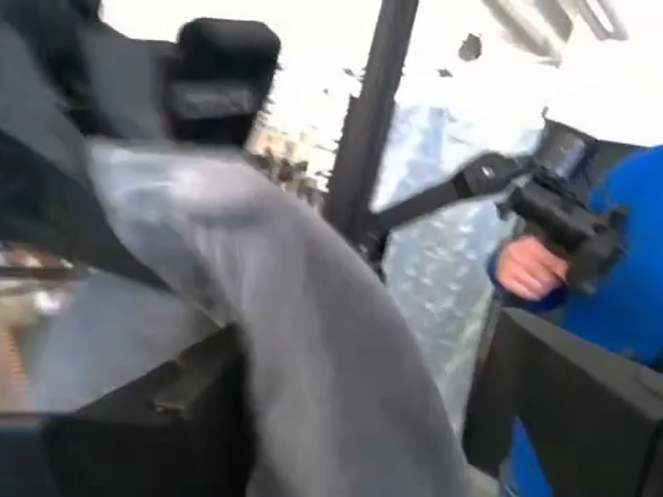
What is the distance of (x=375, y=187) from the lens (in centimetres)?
46.8

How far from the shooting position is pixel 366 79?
1.426ft

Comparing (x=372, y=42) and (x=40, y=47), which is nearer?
(x=40, y=47)

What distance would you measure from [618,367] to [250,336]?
63 millimetres

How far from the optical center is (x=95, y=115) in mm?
128

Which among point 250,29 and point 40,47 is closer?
point 40,47

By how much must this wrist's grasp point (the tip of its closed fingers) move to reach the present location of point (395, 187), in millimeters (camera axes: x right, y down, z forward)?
(363, -380, 2503)

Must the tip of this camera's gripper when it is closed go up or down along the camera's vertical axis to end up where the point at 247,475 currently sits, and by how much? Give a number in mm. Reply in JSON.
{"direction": "down", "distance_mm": 22}

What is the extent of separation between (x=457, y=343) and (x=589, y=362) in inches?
88.65

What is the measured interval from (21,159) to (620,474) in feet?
0.495

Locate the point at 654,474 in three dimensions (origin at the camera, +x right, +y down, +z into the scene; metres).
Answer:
(0.044, 0.031, 0.058)

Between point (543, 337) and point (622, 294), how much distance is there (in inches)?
24.81

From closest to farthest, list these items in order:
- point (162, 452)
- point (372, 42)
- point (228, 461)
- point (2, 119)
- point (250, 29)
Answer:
point (162, 452) < point (228, 461) < point (2, 119) < point (250, 29) < point (372, 42)

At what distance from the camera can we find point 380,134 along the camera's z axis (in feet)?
1.476

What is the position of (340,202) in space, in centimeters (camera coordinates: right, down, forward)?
(1.0, -4.7, 46.1)

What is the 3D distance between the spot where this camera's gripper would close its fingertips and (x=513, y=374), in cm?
2.7

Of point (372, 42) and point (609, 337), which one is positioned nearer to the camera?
point (372, 42)

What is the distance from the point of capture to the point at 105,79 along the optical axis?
13.5 centimetres

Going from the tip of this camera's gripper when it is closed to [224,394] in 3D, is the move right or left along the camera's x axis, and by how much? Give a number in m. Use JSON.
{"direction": "left", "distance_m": 0.034}

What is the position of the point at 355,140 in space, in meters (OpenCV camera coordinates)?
(0.025, -0.108, 0.446)

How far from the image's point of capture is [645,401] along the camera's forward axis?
61mm

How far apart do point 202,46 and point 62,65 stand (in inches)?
2.43

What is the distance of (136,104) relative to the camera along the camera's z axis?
134mm

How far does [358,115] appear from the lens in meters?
0.441

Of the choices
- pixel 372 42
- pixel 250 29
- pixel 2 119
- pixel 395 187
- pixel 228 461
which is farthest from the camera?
pixel 395 187

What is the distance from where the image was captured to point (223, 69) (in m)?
0.192
